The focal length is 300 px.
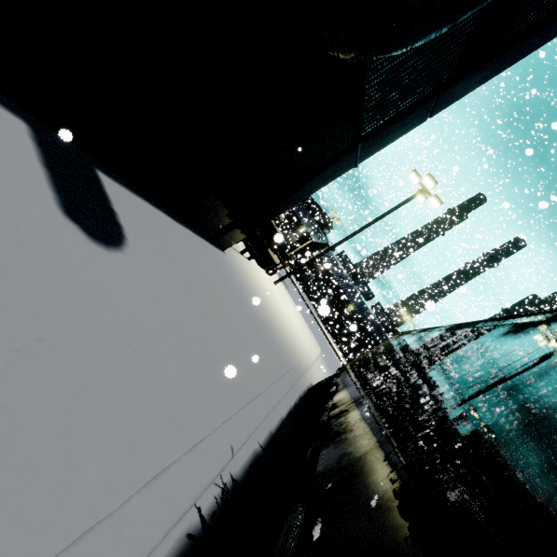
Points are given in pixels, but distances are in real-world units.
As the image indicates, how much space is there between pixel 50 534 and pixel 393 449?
2.04m

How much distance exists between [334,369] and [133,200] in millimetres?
21662

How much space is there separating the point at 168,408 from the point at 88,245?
1.91 m

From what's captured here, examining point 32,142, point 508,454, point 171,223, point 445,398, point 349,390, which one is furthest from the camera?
point 171,223

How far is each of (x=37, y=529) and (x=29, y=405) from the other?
2.11 feet

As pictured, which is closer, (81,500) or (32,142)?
(81,500)

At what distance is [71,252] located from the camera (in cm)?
293

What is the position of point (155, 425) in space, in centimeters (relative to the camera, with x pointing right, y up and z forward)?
(-109, -130, 268)

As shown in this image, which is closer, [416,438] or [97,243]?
[416,438]

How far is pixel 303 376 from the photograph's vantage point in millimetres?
10851

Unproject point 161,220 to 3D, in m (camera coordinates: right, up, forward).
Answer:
(-2.29, 1.14, 5.82)

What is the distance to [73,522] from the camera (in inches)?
67.1

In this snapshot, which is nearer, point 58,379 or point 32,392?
point 32,392

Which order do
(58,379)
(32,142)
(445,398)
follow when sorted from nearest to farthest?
(58,379) → (445,398) → (32,142)

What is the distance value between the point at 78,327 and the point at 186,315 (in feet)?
6.48

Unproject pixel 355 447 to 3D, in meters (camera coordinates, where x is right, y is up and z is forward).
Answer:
(0.64, -1.41, 2.53)

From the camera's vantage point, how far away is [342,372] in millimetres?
9265

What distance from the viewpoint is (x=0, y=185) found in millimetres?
2584

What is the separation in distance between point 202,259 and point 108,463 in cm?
510

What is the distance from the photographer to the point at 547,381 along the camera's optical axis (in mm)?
1773

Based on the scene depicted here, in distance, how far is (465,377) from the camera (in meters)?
2.63

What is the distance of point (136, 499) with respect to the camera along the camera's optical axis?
6.87ft

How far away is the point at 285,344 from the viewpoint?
10111 millimetres
